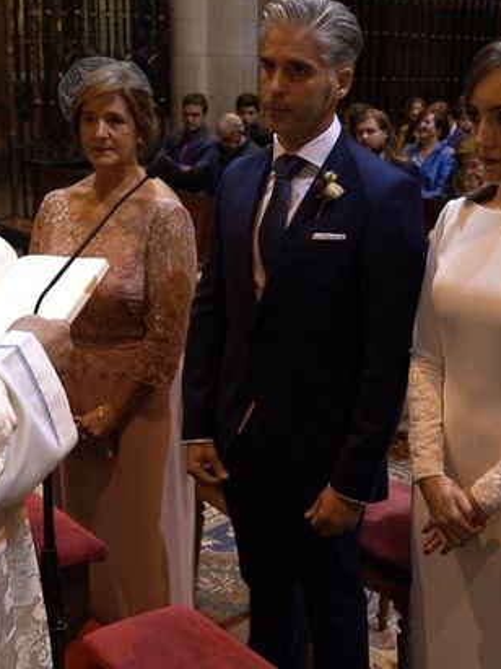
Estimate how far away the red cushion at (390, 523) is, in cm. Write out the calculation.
Opposite edges: (396, 477), (395, 566)
Real span ≈ 23.2 cm
Apparent span = √((396 − 395)² + (566 − 477)²) = 89 px
Focal length ≈ 940 px
Distance from the camera = focal length × real span / apparent span = 940 × 23.2 / 89 = 245.0 cm
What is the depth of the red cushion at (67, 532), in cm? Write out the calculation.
Opposite edges: (27, 499), (103, 559)
Real span ≈ 24.4 cm
Apparent span = √((103 − 27)² + (559 − 499)²) = 97 px
Distance from the camera = focal length × real span / apparent span = 940 × 24.4 / 97 = 236.5 cm
